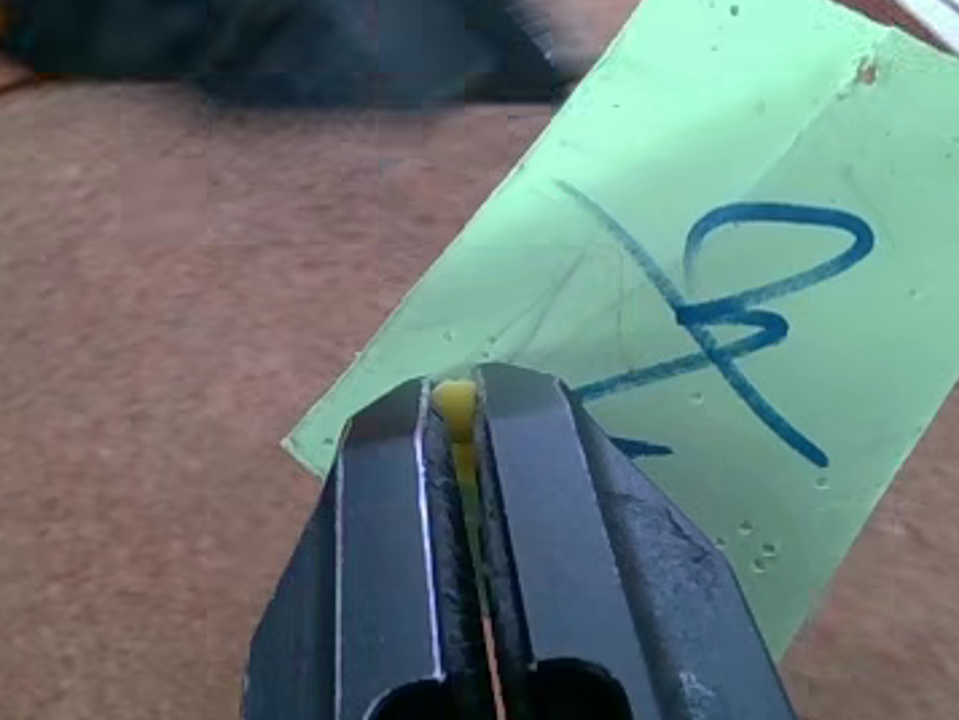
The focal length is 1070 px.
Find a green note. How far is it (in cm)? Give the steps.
Pixel: (783, 213)
Opposite edges: (522, 164), (925, 427)
Size in pixels = √((925 − 522)² + (427 − 164)²) = 481 px
Real size ≈ 5.4 cm
Distance from the camera = focal length × real size ÷ size in pixels = 1070 × 5.4 ÷ 481 = 12.0 cm
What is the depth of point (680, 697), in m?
0.061
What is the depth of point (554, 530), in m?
0.071
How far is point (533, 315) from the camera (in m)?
0.120
